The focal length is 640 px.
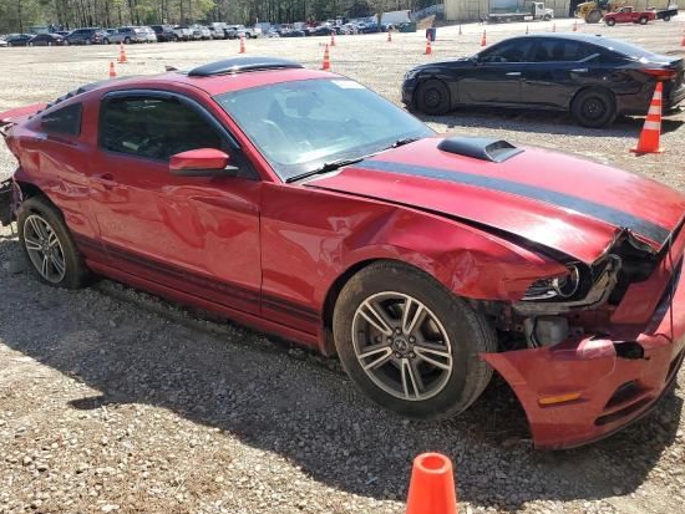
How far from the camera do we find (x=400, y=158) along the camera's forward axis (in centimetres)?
360

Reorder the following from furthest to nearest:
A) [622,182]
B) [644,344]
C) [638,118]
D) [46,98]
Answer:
[46,98] > [638,118] > [622,182] > [644,344]

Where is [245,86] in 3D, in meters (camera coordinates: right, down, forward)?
(-0.59, -1.04, 3.93)

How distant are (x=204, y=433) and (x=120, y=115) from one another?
2.27 m

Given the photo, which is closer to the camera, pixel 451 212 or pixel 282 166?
pixel 451 212

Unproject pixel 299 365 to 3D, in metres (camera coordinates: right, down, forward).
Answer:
(-0.25, 0.62, 3.71)

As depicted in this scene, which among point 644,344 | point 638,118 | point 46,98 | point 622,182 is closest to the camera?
point 644,344

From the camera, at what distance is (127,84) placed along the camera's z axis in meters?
4.33

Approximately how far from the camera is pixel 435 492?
182 cm

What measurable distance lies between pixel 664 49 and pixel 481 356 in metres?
24.1

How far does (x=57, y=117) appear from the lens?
4.68 meters

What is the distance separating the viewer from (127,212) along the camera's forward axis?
4.12 m

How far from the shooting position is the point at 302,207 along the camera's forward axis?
3.22m

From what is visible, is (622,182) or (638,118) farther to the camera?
(638,118)

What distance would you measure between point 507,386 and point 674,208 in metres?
1.25

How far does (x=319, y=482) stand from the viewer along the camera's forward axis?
2796 millimetres

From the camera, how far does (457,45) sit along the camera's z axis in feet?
107

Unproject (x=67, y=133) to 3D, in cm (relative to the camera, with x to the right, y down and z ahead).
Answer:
(-194, -87, 456)

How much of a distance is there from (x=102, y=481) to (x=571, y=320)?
2.17 m

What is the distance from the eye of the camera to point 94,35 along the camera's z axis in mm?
53899

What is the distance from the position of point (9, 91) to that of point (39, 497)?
16.9 meters

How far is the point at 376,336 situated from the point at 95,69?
22.9 meters

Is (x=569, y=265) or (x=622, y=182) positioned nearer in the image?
(x=569, y=265)
